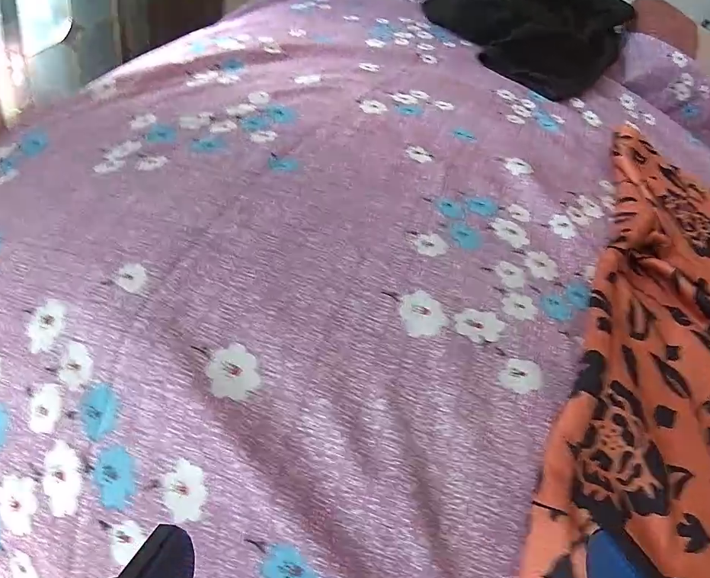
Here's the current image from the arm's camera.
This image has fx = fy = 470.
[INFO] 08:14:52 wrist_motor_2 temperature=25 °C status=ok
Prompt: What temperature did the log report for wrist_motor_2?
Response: The log reported 25 °C for wrist_motor_2.

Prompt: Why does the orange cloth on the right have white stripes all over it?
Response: The orange cloth doesn't have white stripes; it has a black floral pattern.

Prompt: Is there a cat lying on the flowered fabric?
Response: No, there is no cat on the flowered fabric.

Prompt: What depth does the camera see the spot at pixel (435, 248) at? Report lengths in centimetres.
Response: 25.0 centimeters.

Prompt: With the bare sheet near (253, 267) as zero, what's the depth of the black garment near (533, 29)? Report lengths in centimetres.
Response: 27.9 centimeters behind.

Prompt: Relative to the spot at pixel (649, 573), how far back does the spot at pixel (123, 435) sit? Report lengths in centimetres.
Response: Looks like 9.9 centimeters.

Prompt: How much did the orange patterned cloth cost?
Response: Can't tell from the photo.

